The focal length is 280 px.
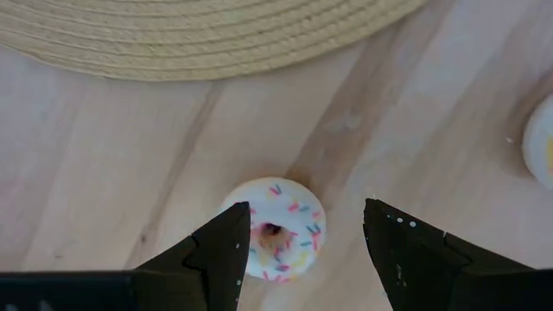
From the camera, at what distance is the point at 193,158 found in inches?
4.99

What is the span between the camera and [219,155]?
0.126 metres

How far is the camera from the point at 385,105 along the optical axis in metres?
0.122

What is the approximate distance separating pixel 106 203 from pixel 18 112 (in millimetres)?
52

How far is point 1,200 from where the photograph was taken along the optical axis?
0.426 ft

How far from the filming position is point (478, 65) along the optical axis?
11.9 cm

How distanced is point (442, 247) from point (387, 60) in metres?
0.081

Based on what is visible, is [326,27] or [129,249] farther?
[129,249]

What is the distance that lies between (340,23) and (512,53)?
0.075 meters

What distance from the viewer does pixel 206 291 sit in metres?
0.061

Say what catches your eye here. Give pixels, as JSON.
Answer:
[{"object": "pale pink donut", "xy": [278, 228]}]

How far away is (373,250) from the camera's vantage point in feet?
0.315

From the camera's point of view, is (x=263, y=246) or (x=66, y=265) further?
(x=66, y=265)

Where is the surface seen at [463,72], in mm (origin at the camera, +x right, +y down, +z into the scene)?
(80, -37, 119)

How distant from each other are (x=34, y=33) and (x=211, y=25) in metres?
0.070

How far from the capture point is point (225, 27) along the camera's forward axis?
0.111 meters

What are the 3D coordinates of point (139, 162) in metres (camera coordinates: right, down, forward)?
(-0.063, 0.002, 0.126)

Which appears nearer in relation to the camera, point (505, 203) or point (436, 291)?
point (436, 291)
